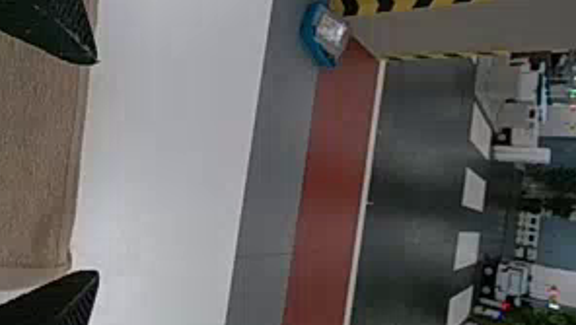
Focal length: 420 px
Q: Okay, how far behind point x=154, y=178 does point x=306, y=57 sit? [cm] A rough figure will do. Spell it out.
A: one hundred seventy-nine centimetres
Q: So is point x=320, y=133 further from the camera than 100 centimetres, would you say? (Y/N)
A: Y
Q: Which has more distance from the camera: point x=339, y=191 or point x=14, y=166?
A: point x=339, y=191
Q: Estimate how far from the lens point x=469, y=92 is. [cm] A rough figure will do. Spell it out.
A: five hundred ninety-four centimetres
